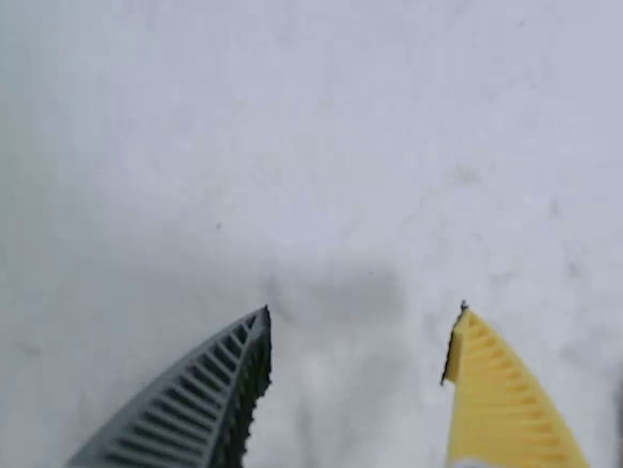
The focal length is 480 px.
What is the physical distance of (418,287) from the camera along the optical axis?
141 mm

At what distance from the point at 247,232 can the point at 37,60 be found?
80 millimetres

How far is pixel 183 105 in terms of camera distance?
14.3 centimetres

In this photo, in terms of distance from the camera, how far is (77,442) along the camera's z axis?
0.136 meters

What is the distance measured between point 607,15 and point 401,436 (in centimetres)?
13.7

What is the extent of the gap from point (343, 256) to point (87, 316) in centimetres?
7.6

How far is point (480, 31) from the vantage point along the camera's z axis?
0.478 feet

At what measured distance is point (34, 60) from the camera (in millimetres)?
142

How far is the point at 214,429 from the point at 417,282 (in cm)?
7.4

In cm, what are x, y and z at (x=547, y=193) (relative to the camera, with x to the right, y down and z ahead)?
(6.8, -1.2, 14.3)

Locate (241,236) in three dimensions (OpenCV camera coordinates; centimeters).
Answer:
(-2.1, 0.1, 14.1)

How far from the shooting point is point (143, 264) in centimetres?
14.0

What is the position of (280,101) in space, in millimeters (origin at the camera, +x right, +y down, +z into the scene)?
(-9, -39, 143)

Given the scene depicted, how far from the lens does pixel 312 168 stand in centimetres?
14.2

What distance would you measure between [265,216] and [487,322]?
0.071 metres

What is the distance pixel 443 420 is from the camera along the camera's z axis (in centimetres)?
13.9

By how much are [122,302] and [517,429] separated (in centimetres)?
10.5

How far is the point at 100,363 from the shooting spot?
0.451 ft
